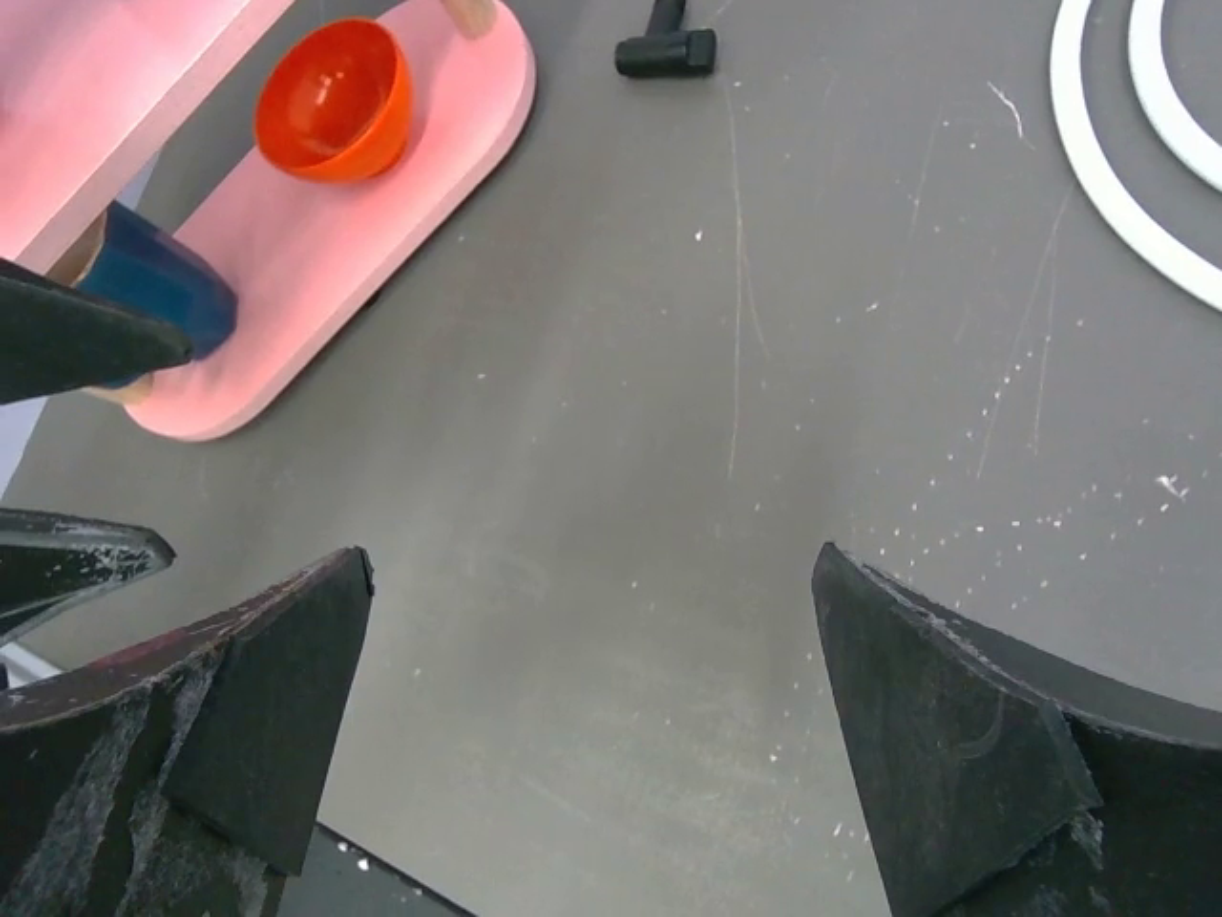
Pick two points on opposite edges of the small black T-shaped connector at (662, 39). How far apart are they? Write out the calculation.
Physical size ≈ 5.6 cm
Opposite edges: (629, 39), (715, 39)
Size in the image = 715 - 629 = 86 px
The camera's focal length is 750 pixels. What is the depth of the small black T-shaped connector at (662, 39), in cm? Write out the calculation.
Distance = focal length × physical size / size in the image = 750 × 5.6 / 86 = 48.8 cm
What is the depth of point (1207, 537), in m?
0.33
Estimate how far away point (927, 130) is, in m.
0.42
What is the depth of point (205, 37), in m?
0.34
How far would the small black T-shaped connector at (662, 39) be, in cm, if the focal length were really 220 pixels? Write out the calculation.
Distance = focal length × physical size / size in the image = 220 × 5.6 / 86 = 14.3 cm
